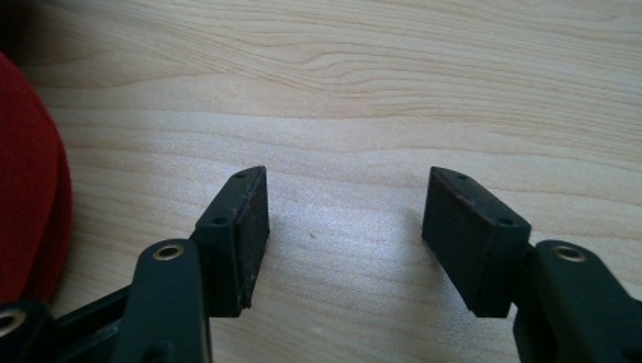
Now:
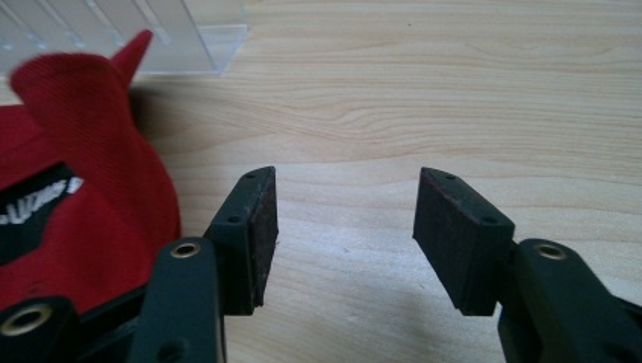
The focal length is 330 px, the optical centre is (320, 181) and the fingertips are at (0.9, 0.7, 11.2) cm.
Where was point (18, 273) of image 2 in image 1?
out of view
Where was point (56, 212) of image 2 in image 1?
out of view
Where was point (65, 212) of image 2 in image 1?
out of view
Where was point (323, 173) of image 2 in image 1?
[284, 131]
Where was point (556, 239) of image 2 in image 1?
[565, 233]
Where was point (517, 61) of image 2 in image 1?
[519, 17]
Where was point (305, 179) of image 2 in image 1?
[260, 137]
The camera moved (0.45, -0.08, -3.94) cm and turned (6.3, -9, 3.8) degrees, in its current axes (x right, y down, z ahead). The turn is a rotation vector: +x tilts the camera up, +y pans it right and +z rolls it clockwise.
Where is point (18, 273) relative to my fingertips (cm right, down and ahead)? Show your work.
Same point in image 1: out of view, so can't triangulate
Estimated depth ~ 15.6 cm
Right of the camera = (x - centre x) * depth / focal length = (18 - 320) * 15.6 / 330 = -14.3 cm
Down from the camera = (y - centre y) * depth / focal length = (273 - 181) * 15.6 / 330 = 4.3 cm
From the fingertips = (right, down, depth) - fingertips = (-14.3, 4.3, 15.6) - (0.9, 0.7, 11.2) = (-15.2, 3.6, 4.4) cm
Would closing now pinch that exact spot? no
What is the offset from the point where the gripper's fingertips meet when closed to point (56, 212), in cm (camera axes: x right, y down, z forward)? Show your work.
Same point in image 1: out of view, so can't triangulate
Estimated depth ~ 17.0 cm
Right of the camera = (x - centre x) * depth / focal length = (56 - 320) * 17.0 / 330 = -13.6 cm
Down from the camera = (y - centre y) * depth / focal length = (212 - 181) * 17.0 / 330 = 1.6 cm
From the fingertips = (right, down, depth) - fingertips = (-13.6, 1.6, 17.0) - (0.9, 0.7, 11.2) = (-14.5, 0.9, 5.8) cm
Would closing now pinch that exact spot? no
